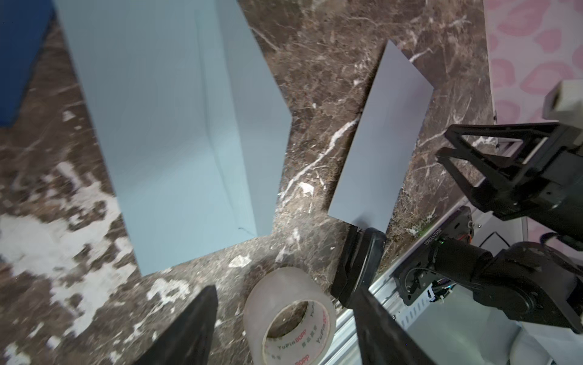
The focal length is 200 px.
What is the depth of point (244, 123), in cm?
20.4
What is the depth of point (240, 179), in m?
0.211
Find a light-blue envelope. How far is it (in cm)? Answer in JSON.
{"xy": [164, 126], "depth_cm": 17.9}
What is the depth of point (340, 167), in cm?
26.0
